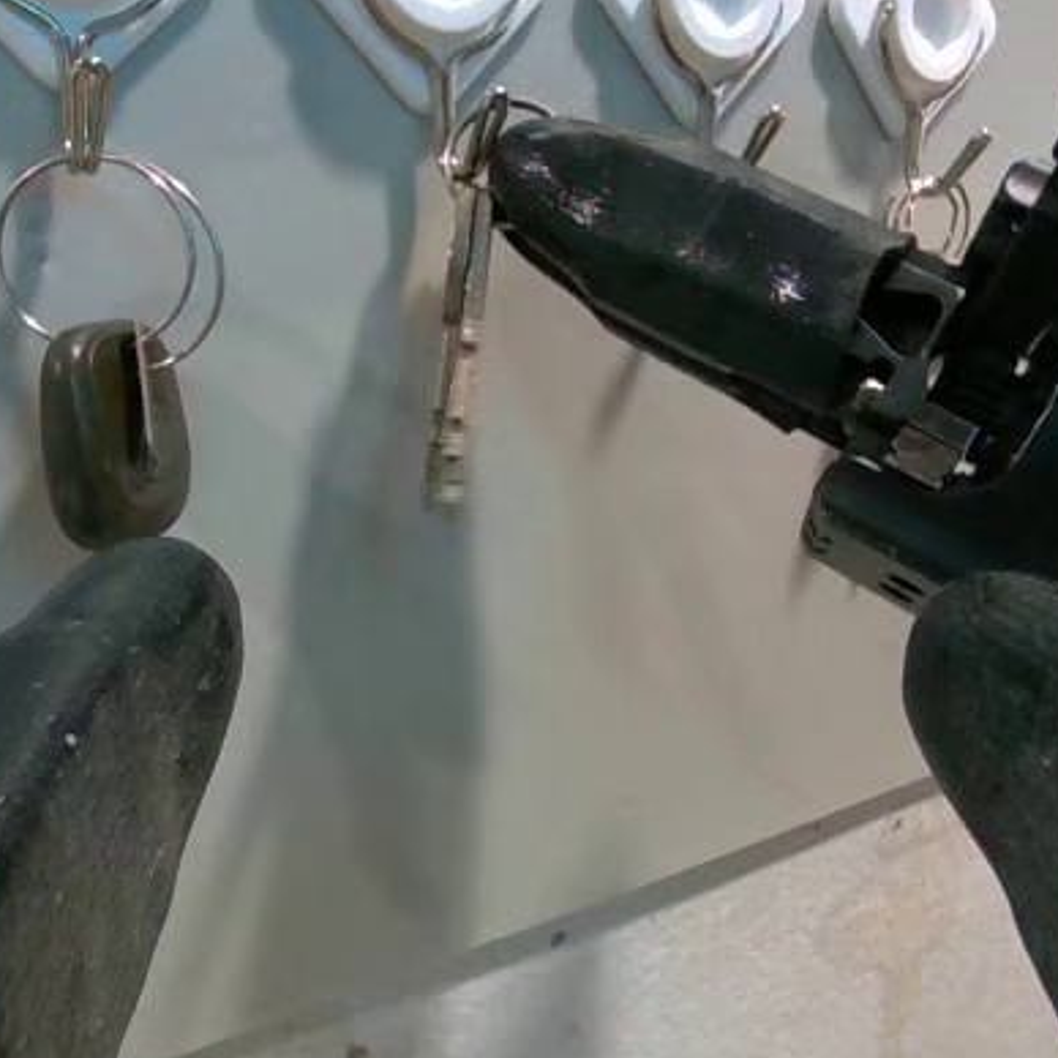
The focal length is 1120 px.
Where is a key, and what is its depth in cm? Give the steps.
Position in the image: (113, 421)
Edges: (43, 443), (186, 425)
Apparent size = sqrt((186 - 43)**2 + (443 - 425)**2) = 144 px
Actual size ~ 2.2 cm
Distance from the camera = focal length * actual size / apparent size = 1120 * 2.2 / 144 = 17.1 cm
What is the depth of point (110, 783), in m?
0.072
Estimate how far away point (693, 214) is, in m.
0.145
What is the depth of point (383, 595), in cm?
20.2
